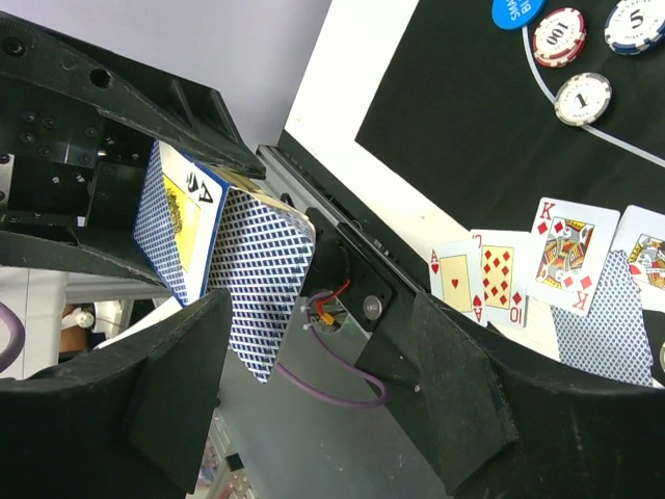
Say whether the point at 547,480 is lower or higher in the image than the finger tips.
lower

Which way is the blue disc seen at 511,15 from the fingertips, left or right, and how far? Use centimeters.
right 17.2cm

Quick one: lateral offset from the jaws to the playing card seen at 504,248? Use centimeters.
right 16.7cm

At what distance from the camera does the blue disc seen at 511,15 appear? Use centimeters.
around 37.7cm

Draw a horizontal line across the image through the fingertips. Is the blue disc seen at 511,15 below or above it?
above

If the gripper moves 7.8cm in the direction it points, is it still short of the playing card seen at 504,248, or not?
yes

